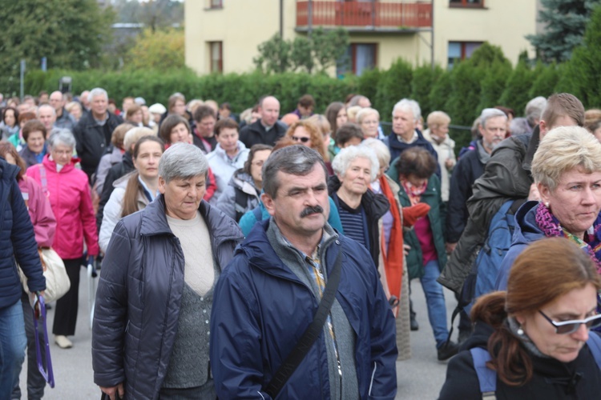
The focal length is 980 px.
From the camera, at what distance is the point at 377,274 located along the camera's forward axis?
4.34 m

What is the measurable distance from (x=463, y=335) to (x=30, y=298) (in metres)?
3.19

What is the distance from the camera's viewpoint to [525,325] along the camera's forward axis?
291 cm

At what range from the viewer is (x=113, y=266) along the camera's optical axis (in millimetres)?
5105

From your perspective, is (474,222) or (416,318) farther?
(416,318)

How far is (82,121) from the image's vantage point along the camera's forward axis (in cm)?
1415

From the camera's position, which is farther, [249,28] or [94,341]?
[249,28]

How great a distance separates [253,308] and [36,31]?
47.0m

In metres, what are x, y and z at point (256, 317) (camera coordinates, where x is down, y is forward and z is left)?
(0.46, 3.88, 0.18)

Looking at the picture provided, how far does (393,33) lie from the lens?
41.4 m

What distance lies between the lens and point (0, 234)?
239 inches

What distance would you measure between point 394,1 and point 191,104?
2387 centimetres

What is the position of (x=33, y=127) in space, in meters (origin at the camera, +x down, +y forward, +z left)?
(-0.84, 11.37, 3.09)

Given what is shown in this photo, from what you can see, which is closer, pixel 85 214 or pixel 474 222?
pixel 474 222

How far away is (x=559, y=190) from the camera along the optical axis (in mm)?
4031

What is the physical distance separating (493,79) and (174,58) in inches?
1659

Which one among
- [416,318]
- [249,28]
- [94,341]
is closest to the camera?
[94,341]

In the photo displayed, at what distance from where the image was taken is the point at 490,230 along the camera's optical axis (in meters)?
5.55

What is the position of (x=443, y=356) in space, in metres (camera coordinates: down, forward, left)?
(1.42, 8.89, -1.29)

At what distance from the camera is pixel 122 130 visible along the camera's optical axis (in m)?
10.5

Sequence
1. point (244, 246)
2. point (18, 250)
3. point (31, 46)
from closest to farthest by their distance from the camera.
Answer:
point (244, 246) < point (18, 250) < point (31, 46)

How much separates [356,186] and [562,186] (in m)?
3.18

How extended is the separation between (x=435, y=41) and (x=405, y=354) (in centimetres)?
3465
